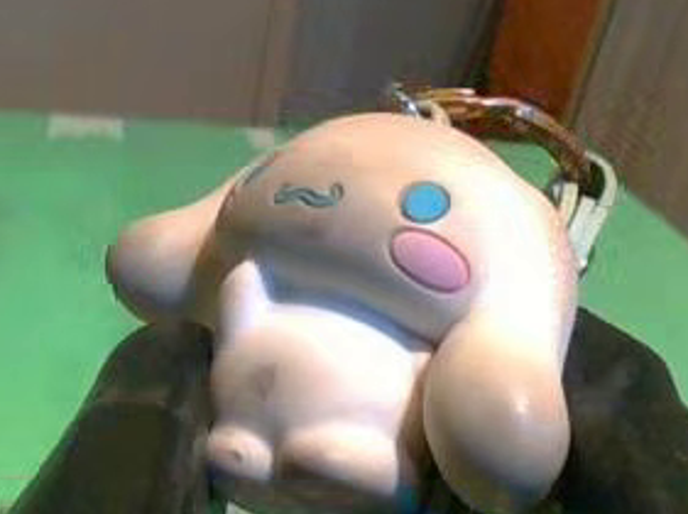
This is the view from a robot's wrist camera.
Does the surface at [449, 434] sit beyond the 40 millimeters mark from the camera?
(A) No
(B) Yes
(B) Yes
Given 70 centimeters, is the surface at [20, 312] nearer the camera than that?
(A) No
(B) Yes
(B) Yes
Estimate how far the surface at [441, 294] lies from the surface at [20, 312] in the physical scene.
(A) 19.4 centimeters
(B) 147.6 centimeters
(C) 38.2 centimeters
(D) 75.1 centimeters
(C) 38.2 centimeters
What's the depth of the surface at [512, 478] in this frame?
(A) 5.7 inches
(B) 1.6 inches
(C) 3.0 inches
(C) 3.0 inches
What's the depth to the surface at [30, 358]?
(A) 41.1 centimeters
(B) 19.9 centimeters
(A) 41.1 centimeters
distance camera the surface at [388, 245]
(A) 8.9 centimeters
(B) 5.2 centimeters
(A) 8.9 centimeters
